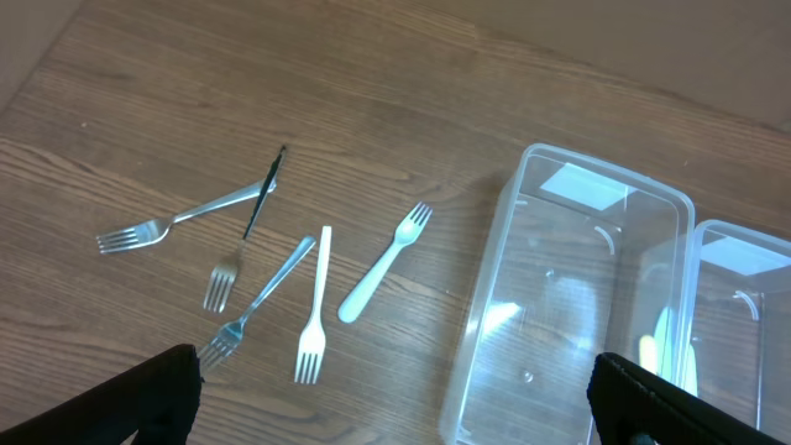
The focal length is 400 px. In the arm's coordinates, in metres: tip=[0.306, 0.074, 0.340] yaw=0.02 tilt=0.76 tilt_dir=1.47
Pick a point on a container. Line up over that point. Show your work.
Container: at (581, 286)
Spot straight below the gripper: (355, 350)
Error right in the picture: about 0.262 m
Error up in the picture: about 0.075 m
Picture right, in the arm's axes = (cos(yaw), sin(yaw)) = (cos(0.02), sin(0.02)) = (1.000, 0.020)
Picture up, in the arm's axes = (-sin(yaw), cos(yaw)) = (-0.020, 1.000)
Move = error right * picture right + error up * picture up = 0.262 * (1.000, 0.020) + 0.075 * (-0.020, 1.000) = (0.261, 0.080) m
Goal = tip + move = (0.306, 0.074) + (0.261, 0.080) = (0.567, 0.154) m
Distance to move = sqrt(0.261^2 + 0.080^2) = 0.273 m
Lined up already (within 0.02 m)? 0.273 >= 0.02, so no
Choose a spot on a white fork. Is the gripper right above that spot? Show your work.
White fork: at (312, 339)
Spot straight below the gripper: (355, 350)
Error right in the picture: about -0.047 m
Error up in the picture: about 0.011 m
Picture right, in the arm's axes = (cos(yaw), sin(yaw)) = (cos(0.02), sin(0.02)) = (1.000, 0.020)
Picture up, in the arm's axes = (-sin(yaw), cos(yaw)) = (-0.020, 1.000)
Move = error right * picture right + error up * picture up = -0.047 * (1.000, 0.020) + 0.011 * (-0.020, 1.000) = (-0.047, 0.010) m
Goal = tip + move = (0.306, 0.074) + (-0.047, 0.010) = (0.259, 0.084) m
Distance to move = sqrt((-0.047)^2 + 0.010^2) = 0.048 m
Lined up (within 0.02 m)? 0.048 >= 0.02, so no
